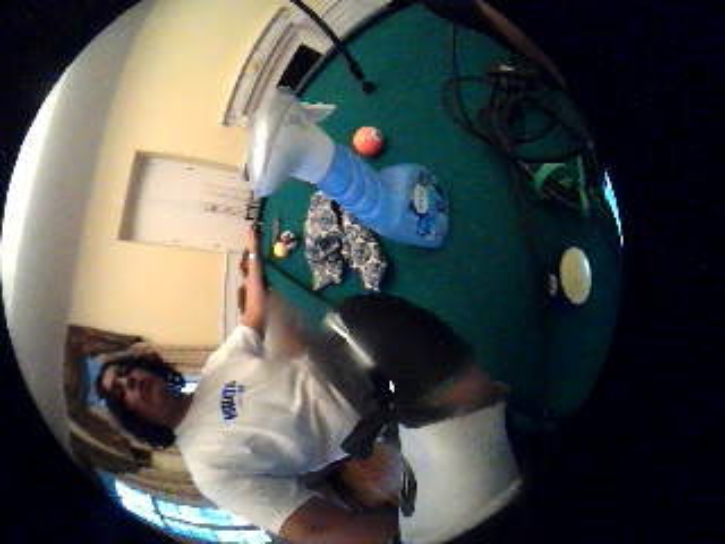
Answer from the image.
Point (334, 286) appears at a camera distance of 38.7 cm.
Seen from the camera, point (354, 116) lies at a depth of 39.6 cm.
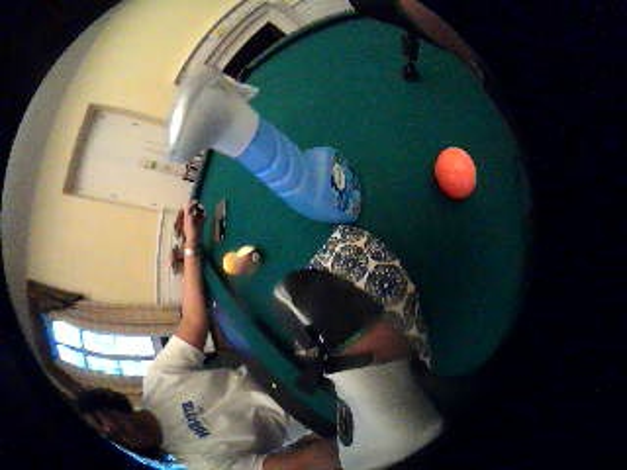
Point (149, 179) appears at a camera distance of 200.1 cm.
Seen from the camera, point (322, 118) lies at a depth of 27.6 cm.
